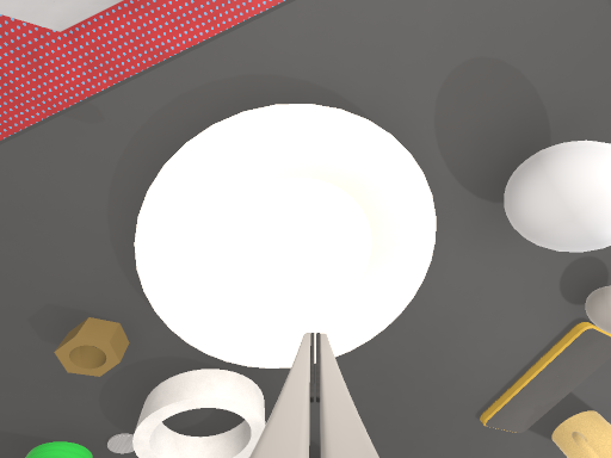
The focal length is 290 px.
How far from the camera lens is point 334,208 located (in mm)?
184

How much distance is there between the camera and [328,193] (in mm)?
179

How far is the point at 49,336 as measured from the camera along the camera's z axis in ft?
0.635

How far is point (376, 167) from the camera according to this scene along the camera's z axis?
0.554ft

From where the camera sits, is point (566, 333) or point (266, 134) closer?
point (266, 134)

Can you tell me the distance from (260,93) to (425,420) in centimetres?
35.8

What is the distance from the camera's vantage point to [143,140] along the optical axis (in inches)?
6.01

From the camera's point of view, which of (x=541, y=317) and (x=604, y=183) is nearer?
(x=604, y=183)

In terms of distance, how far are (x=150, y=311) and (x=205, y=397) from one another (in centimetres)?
7.4

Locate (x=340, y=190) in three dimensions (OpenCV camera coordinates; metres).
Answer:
(0.022, -0.024, 0.179)

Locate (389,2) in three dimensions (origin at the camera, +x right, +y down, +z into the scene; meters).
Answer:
(0.042, -0.112, 0.145)

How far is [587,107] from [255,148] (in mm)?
214

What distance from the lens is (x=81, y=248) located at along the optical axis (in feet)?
0.564

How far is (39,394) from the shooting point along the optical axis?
213 mm

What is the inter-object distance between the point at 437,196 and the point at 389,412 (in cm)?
23.3

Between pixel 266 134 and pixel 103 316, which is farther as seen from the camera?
pixel 103 316

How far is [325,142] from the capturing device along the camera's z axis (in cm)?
15.8

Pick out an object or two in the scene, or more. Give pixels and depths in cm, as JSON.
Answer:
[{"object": "phone", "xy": [550, 378], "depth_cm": 30.8}, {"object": "coin", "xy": [121, 443], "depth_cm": 24.7}, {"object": "ball", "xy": [563, 197], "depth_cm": 15.3}, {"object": "nut", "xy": [91, 356], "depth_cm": 19.7}, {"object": "plate", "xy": [284, 234], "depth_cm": 18.6}]
